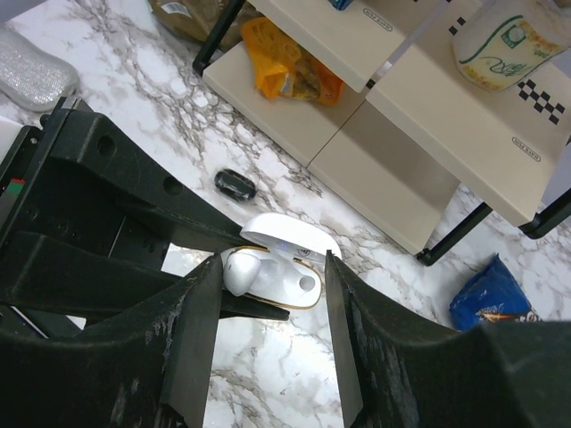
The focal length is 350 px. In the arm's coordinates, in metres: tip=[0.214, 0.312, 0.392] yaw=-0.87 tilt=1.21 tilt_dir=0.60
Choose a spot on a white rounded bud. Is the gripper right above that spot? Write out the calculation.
White rounded bud: pixel (239, 270)
Going straight down, the gripper lands at: (266, 268)
Error right in the image: about -0.013 m
Error up in the image: about -0.002 m
Image right, in the arm's axes = (cos(yaw), sin(yaw)) = (cos(-0.87), sin(-0.87)) = (0.645, -0.764)
Image up, in the arm's axes = (-sin(yaw), cos(yaw)) = (0.764, 0.645)
Move = error right * image right + error up * image up = -0.013 * (0.645, -0.764) + (-0.002) * (0.764, 0.645) = (-0.010, 0.009) m
Target = tip + move = (0.214, 0.312) + (-0.010, 0.009) = (0.204, 0.321) m
Length of the move = sqrt((-0.010)^2 + 0.009^2) = 0.013 m
Lined up (within 0.02 m)? 0.013 < 0.02, so yes
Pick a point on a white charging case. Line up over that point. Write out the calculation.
White charging case: pixel (285, 284)
Going straight down, the gripper lands at: (266, 268)
Error right in the image: about 0.012 m
Error up in the image: about -0.006 m
Image right, in the arm's axes = (cos(yaw), sin(yaw)) = (cos(-0.87), sin(-0.87)) = (0.645, -0.764)
Image up, in the arm's axes = (-sin(yaw), cos(yaw)) = (0.764, 0.645)
Move = error right * image right + error up * image up = 0.012 * (0.645, -0.764) + (-0.006) * (0.764, 0.645) = (0.003, -0.013) m
Target = tip + move = (0.214, 0.312) + (0.003, -0.013) = (0.217, 0.299) m
Length of the move = sqrt(0.003^2 + (-0.013)^2) = 0.013 m
Already lined up (within 0.02 m)? 0.013 < 0.02, so yes
